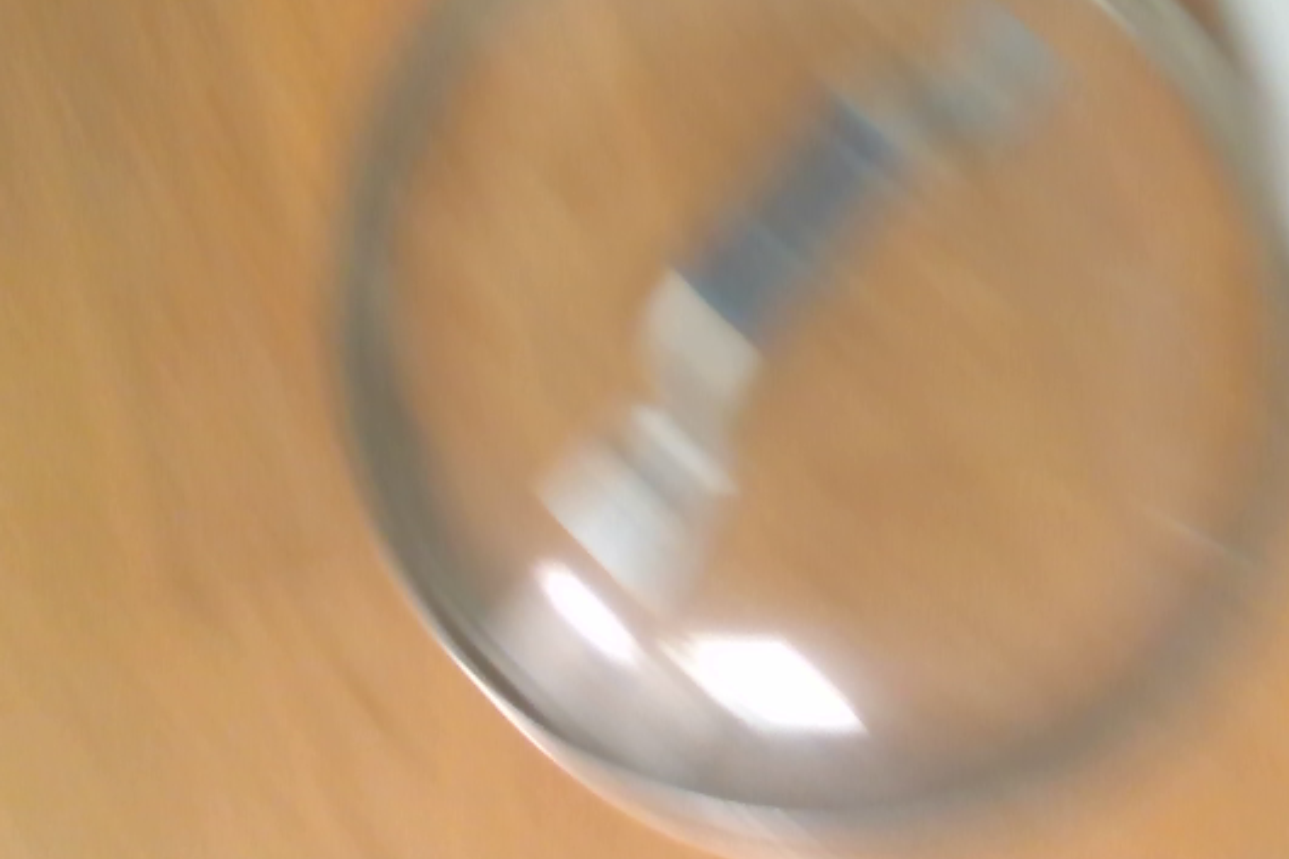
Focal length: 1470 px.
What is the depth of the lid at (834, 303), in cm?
30.9
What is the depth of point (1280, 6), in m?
0.286
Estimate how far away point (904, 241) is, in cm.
30.6
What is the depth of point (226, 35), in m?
0.329
